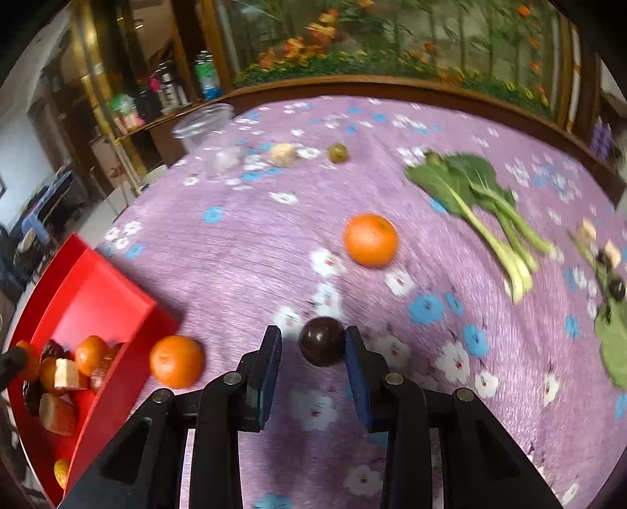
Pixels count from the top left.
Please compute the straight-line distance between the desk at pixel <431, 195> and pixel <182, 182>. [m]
0.306 meters
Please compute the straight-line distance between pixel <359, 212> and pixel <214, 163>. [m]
0.195 meters
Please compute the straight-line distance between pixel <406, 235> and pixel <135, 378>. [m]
0.216 meters
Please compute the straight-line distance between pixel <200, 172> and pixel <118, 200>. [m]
2.850 meters
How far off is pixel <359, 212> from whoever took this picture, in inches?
7.5 inches
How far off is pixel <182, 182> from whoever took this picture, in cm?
28.3 centimeters
